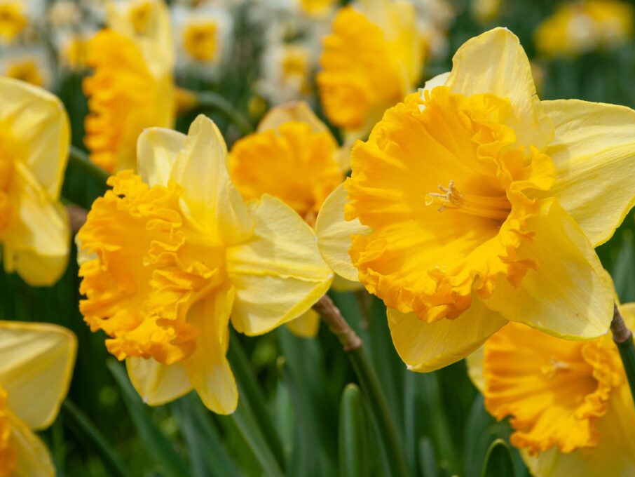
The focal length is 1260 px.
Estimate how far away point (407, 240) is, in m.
0.341
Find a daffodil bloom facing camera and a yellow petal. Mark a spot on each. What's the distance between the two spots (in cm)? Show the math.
Daffodil bloom facing camera: pixel (486, 207), depth ≈ 34.4 cm
Yellow petal: pixel (600, 162), depth ≈ 33.0 cm
Gap in the image plane ≈ 3.1 cm
Depth gap = 34.4 - 33.0 = 1.4 cm
Straight-line distance = √(gap in the image plane² + depth gap²) = √(3.1² + 1.4²) = 3.4 cm
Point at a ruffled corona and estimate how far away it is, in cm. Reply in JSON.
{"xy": [442, 203], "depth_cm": 33.6}
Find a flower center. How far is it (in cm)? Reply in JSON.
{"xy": [146, 270], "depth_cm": 38.2}
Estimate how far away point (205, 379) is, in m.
0.371
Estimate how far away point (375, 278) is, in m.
0.327
